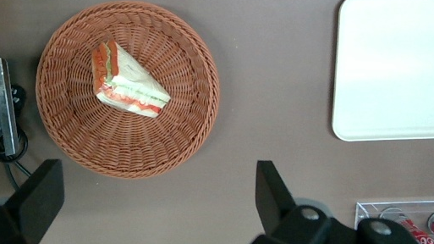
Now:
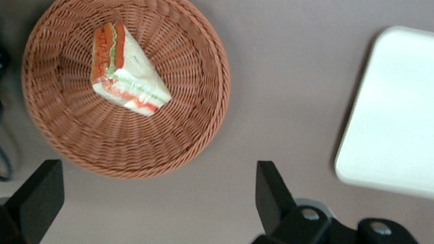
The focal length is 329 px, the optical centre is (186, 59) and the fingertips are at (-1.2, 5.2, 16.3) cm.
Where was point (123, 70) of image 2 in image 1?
[119, 77]
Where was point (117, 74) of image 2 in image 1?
[114, 82]
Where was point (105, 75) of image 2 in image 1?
[104, 84]
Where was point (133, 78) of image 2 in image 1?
[129, 82]
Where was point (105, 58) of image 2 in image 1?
[103, 72]
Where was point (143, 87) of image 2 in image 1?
[140, 90]
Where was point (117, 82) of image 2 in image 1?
[116, 88]
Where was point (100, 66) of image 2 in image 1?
[100, 78]
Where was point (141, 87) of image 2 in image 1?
[139, 90]
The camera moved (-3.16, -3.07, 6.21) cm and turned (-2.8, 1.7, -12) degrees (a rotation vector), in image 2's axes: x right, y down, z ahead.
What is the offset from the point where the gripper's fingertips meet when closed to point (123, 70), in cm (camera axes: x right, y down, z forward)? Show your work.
In image 1: (119, 77)
Lens distortion: small
Without the rotation = (119, 77) rotated by (2.8, -1.7, 12) degrees = (108, 46)
Disparity in y = 46 - 70 = -24 px
Pixels from centre = 46 - 59 = -13 px
Depth = (focal length × move down - pixels from centre × move ahead) / disparity = (329 × (-3.07) - (-13) × 6.21) / (-24) = (-1010.03 - (-80.73)) / (-24) = -929.3 / (-24) = 38.7 cm
Right of the camera = (x - centre x) × depth / focal length = (123 - 186) × 38.7 / 329 = -7.4 cm
Down from the camera = (y - centre y) × depth / focal length = (70 - 59) × 38.7 / 329 = 1.3 cm
Offset = (right, down, depth) - fingertips = (-7.4, 1.3, 38.7) - (-1.2, 5.2, 16.3) = (-6.2, -3.9, 22.4) cm
Between the fingers? no
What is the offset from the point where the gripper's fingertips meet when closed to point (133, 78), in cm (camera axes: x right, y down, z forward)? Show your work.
In image 1: (129, 82)
Lens distortion: small
Without the rotation = (129, 82) rotated by (2.8, -1.7, 12) degrees = (117, 53)
Disparity in y = 53 - 78 = -25 px
Pixels from centre = 53 - 59 = -6 px
Depth = (focal length × move down - pixels from centre × move ahead) / disparity = (329 × (-3.07) - (-6) × 6.21) / (-25) = (-1010.03 - (-37.26)) / (-25) = -972.77 / (-25) = 38.9 cm
Right of the camera = (x - centre x) × depth / focal length = (133 - 186) × 38.9 / 329 = -6.3 cm
Down from the camera = (y - centre y) × depth / focal length = (78 - 59) × 38.9 / 329 = 2.2 cm
Offset = (right, down, depth) - fingertips = (-6.3, 2.2, 38.9) - (-1.2, 5.2, 16.3) = (-5.1, -3.0, 22.6) cm
Between the fingers? no
